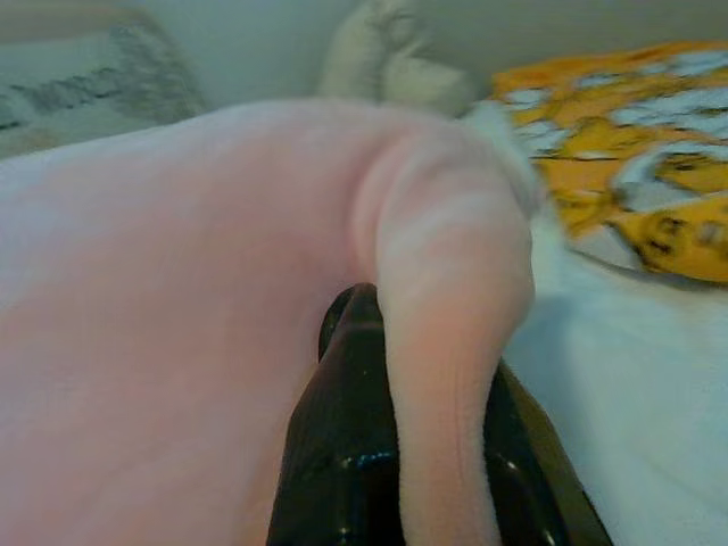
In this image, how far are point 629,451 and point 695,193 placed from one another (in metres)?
0.300

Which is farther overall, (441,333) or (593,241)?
(593,241)

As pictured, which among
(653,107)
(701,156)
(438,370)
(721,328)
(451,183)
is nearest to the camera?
(438,370)

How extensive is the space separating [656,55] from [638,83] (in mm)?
239

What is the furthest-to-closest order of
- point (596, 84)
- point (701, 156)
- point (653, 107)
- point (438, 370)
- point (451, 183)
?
point (596, 84)
point (653, 107)
point (701, 156)
point (451, 183)
point (438, 370)

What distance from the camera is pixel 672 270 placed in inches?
14.19

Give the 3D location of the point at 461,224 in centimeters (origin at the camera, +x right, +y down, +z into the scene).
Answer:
(1.7, -0.8, 7.8)

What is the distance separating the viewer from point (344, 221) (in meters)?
0.111

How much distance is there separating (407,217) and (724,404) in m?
0.282

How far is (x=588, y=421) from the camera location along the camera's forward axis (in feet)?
0.931

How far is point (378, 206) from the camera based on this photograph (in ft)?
0.347

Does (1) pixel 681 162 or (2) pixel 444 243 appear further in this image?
(1) pixel 681 162

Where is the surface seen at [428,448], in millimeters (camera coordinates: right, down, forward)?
(8, 22, 56)

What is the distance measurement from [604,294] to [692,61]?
802mm

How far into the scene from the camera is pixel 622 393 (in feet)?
0.966

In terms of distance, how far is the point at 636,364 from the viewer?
1.019 feet

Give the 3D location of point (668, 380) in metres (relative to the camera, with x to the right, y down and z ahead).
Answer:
(0.195, 0.069, 0.293)

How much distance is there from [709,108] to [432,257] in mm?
784

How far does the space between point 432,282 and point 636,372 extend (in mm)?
299

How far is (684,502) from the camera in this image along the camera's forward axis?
0.232 meters

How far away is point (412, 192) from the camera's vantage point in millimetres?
102

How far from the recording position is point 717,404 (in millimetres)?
270

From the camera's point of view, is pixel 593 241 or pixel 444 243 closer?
pixel 444 243
